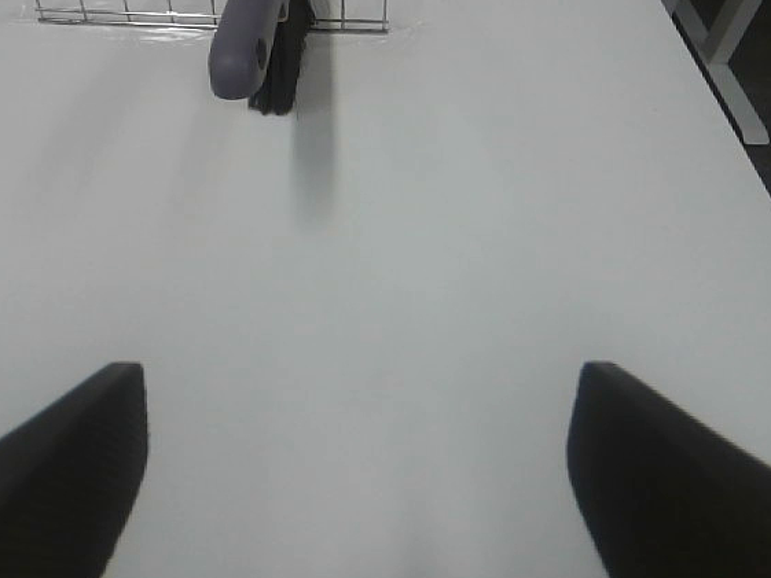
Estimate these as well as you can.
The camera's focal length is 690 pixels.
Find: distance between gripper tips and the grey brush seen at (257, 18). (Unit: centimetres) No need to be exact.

Around 30 cm

